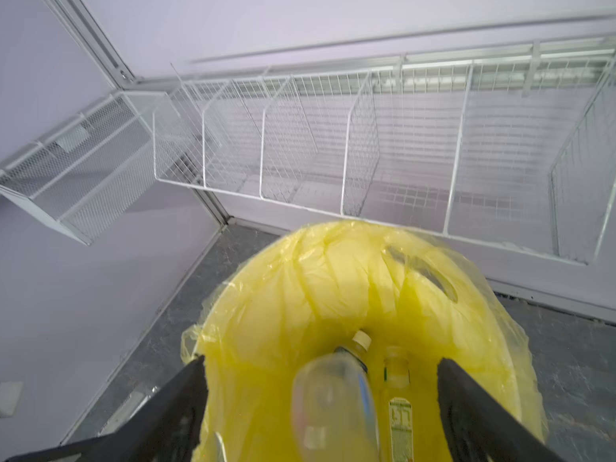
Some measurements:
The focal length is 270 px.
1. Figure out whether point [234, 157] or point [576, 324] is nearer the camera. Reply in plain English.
Of point [576, 324] and point [234, 157], the lower depth value goes to point [576, 324].
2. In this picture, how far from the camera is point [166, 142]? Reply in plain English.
Looking through the camera, point [166, 142] is about 20.5 in away.
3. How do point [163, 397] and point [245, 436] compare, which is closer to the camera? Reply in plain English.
From the camera's viewpoint, the closer of point [163, 397] and point [245, 436] is point [163, 397].
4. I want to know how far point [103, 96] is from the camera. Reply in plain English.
Point [103, 96] has a depth from the camera of 21.9 in.
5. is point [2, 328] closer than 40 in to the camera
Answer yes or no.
yes
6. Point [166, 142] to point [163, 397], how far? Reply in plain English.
The vector from point [166, 142] to point [163, 397] has a length of 21.2 in.
